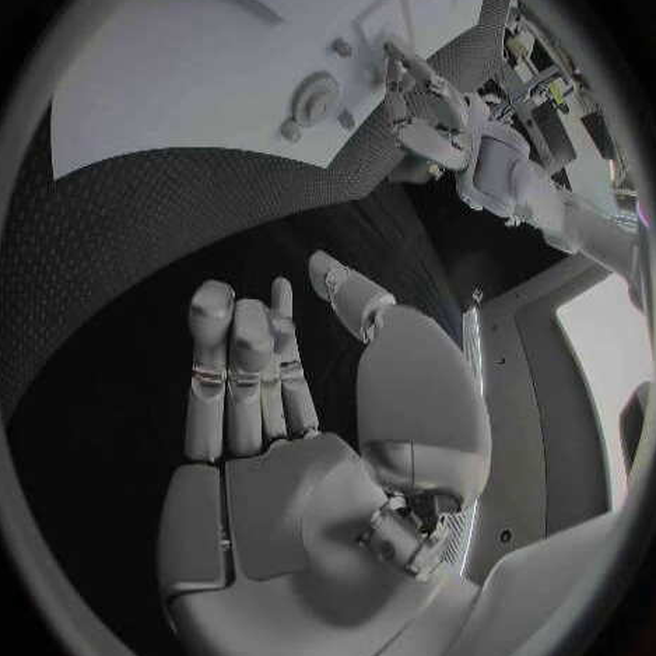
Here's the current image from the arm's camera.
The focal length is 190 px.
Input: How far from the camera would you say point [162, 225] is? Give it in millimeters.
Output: about 157 mm
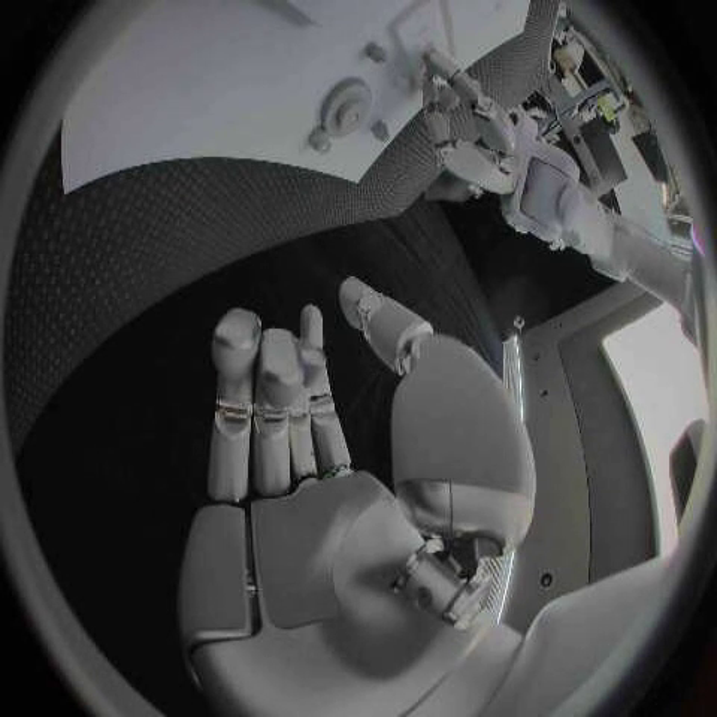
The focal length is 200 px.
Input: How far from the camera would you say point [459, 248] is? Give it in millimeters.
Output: about 1945 mm
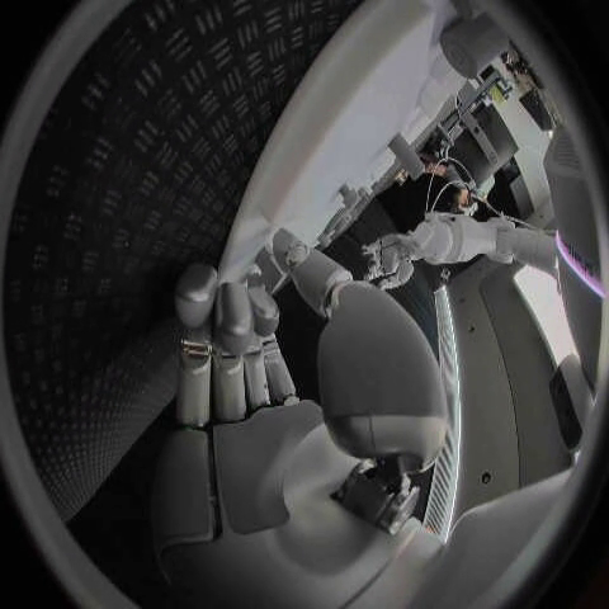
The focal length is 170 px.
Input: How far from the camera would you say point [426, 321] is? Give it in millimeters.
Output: about 1907 mm
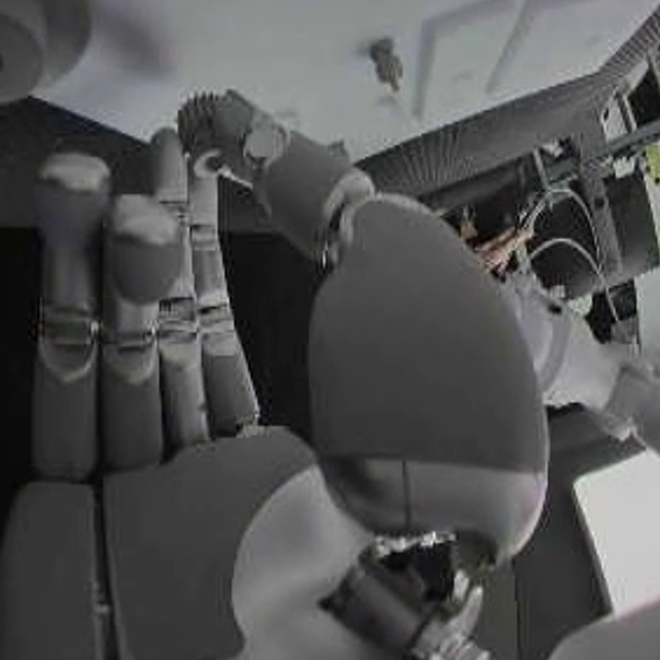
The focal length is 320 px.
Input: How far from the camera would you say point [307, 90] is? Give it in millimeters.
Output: about 155 mm
